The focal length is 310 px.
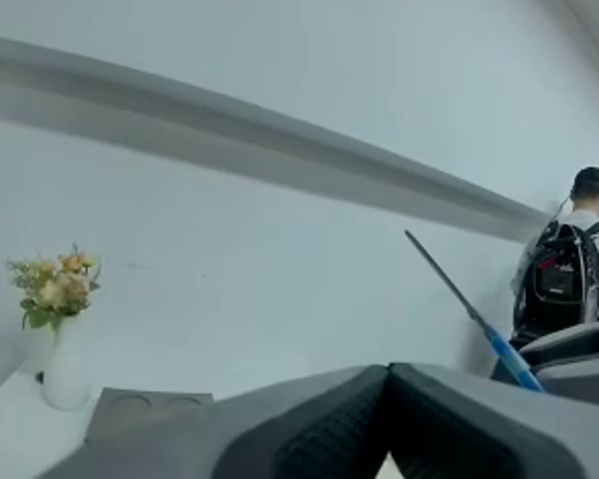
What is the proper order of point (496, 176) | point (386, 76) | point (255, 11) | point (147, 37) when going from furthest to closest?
point (496, 176) → point (386, 76) → point (255, 11) → point (147, 37)

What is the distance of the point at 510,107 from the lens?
1053 millimetres

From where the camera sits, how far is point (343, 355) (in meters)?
1.029

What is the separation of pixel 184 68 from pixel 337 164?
1.709 ft

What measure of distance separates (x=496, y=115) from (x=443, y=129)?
35.1cm

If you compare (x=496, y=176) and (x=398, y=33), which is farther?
(x=496, y=176)

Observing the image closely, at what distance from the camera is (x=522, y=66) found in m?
1.091

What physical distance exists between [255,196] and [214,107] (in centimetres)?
26.8

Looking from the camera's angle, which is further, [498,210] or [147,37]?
[498,210]

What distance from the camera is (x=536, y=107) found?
113.4 centimetres

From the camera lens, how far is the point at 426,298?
1137mm

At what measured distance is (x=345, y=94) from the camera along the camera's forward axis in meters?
0.795

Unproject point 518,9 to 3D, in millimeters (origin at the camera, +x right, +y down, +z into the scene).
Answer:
(1060, -1224, 1078)

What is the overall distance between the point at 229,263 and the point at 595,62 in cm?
294.2

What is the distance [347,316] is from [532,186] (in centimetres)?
103.7

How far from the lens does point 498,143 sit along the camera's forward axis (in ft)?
3.364

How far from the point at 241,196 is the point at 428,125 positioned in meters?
0.627

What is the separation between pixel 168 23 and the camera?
637 mm

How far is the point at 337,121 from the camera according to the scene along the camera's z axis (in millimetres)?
792

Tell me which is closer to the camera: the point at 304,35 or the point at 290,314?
the point at 304,35

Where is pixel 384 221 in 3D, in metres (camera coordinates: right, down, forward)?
(0.292, -0.064, 1.047)

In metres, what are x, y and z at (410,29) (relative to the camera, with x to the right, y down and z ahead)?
(0.337, -0.715, 0.858)

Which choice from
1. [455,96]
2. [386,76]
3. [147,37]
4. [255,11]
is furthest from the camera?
[455,96]
